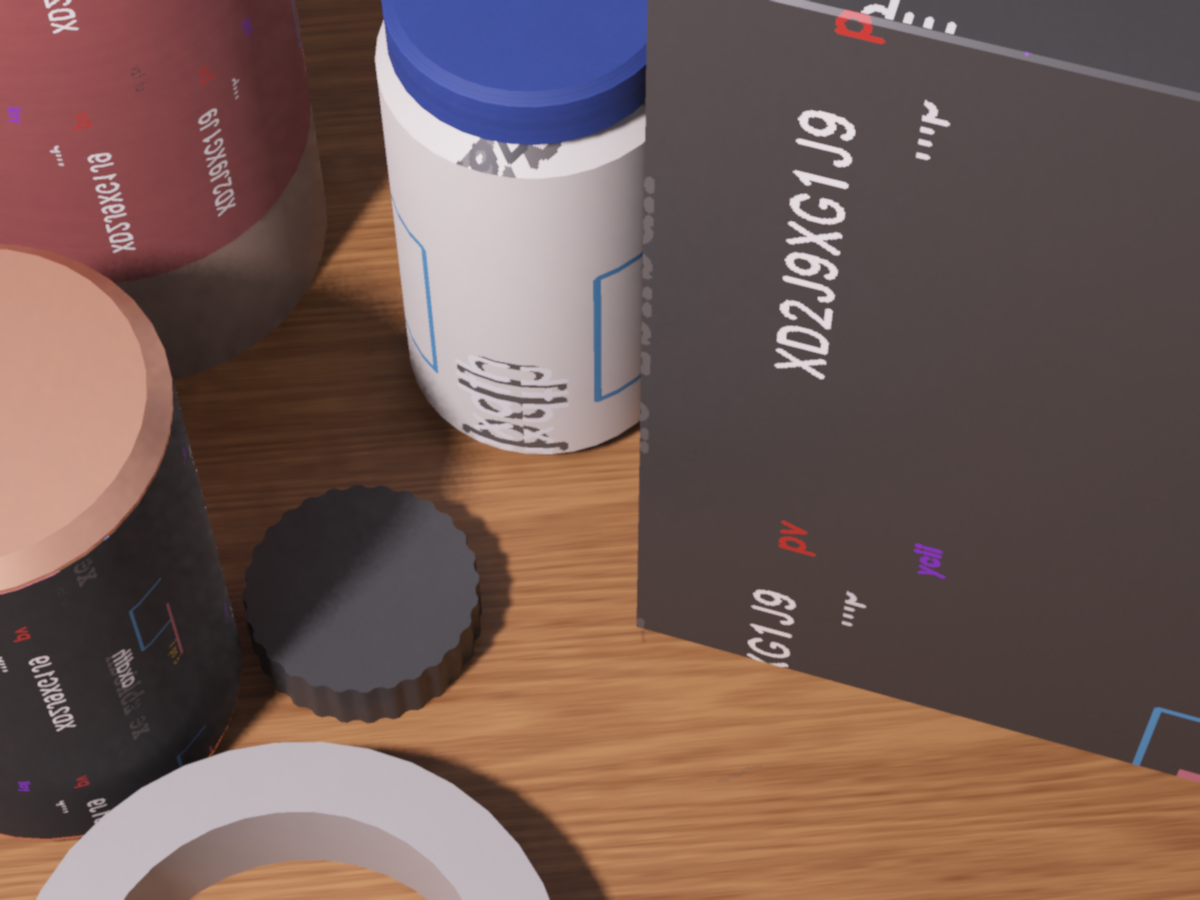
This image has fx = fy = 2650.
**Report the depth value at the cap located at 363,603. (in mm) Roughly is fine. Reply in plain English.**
Somewhere near 550 millimeters.

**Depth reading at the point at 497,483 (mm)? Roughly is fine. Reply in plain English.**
Around 581 millimeters.

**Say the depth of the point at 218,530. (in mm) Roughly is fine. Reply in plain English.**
Roughly 575 millimeters.

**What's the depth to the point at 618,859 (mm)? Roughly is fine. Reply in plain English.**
It's about 535 millimeters away.

